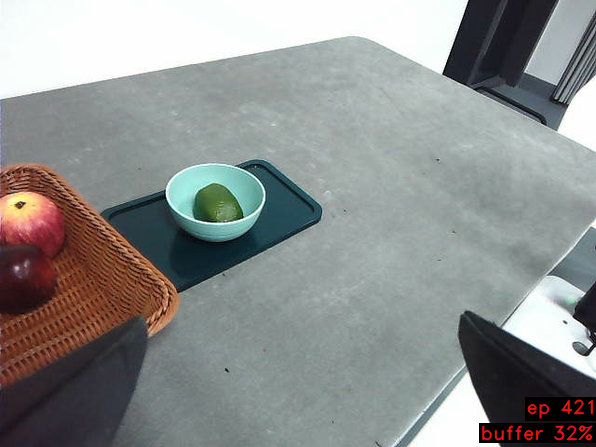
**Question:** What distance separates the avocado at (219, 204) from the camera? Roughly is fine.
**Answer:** 0.53 metres

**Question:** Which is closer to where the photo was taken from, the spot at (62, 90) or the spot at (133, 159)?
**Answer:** the spot at (133, 159)

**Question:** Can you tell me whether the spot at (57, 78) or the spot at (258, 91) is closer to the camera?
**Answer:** the spot at (57, 78)

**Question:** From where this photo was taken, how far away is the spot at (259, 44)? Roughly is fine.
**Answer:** 1.02 metres

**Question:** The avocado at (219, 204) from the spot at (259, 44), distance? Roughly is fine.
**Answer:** 0.64 metres

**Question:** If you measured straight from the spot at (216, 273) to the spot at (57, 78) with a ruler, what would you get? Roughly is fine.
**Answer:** 0.52 metres

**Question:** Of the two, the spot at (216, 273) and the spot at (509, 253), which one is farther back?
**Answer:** the spot at (509, 253)

